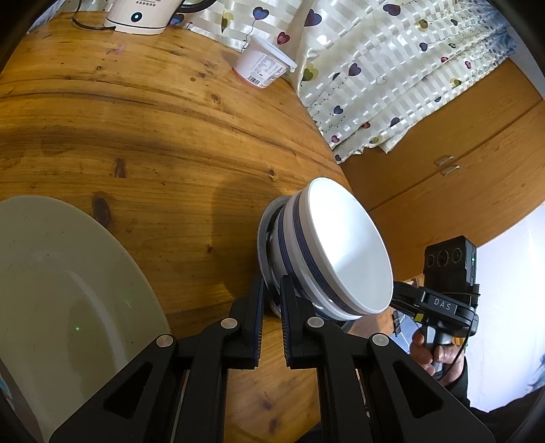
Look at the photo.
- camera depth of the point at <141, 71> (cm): 17.0
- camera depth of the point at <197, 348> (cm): 6.7
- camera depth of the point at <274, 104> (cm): 37.3
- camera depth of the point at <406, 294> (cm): 16.3
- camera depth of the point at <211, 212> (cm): 16.8
